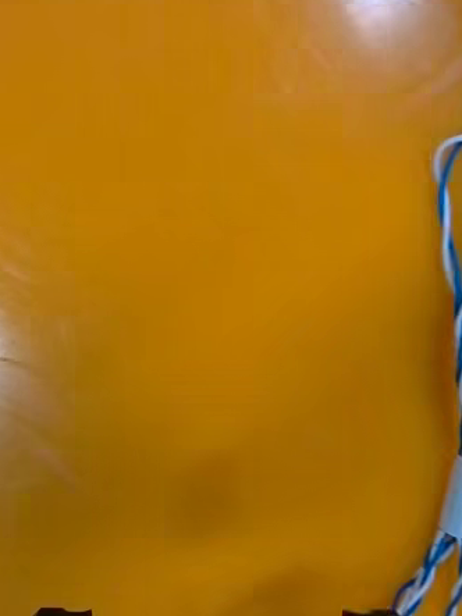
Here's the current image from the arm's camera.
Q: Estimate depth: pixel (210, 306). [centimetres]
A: 11.8
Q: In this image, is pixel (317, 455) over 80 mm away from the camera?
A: yes
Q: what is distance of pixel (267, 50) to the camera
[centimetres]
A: 10.9
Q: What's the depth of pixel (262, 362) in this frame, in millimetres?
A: 120
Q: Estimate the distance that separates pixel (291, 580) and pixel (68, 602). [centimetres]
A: 5.7
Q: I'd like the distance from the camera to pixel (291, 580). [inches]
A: 5.1
